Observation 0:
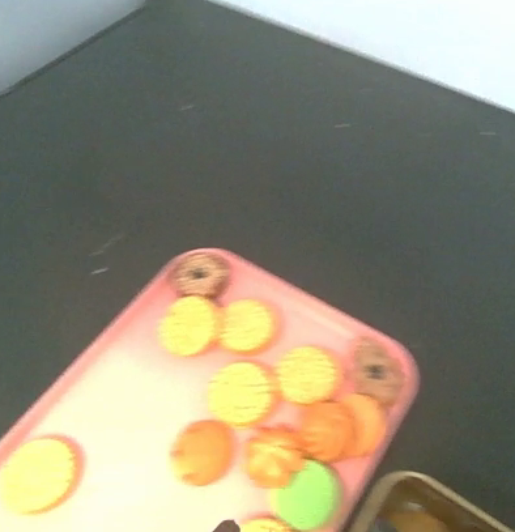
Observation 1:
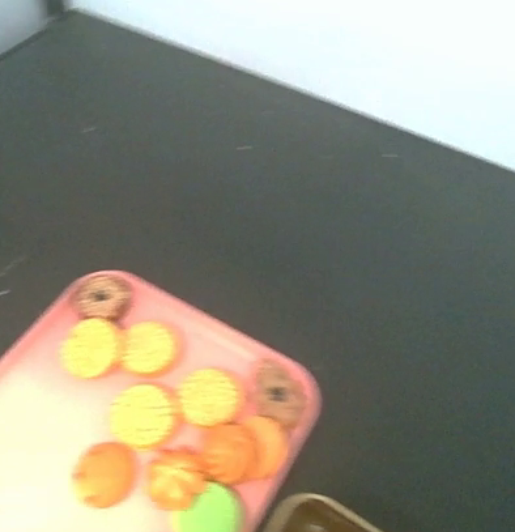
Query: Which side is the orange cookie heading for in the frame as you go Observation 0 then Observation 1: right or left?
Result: Left.
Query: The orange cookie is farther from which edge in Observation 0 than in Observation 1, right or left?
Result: Left.
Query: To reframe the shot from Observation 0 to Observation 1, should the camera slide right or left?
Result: Right.
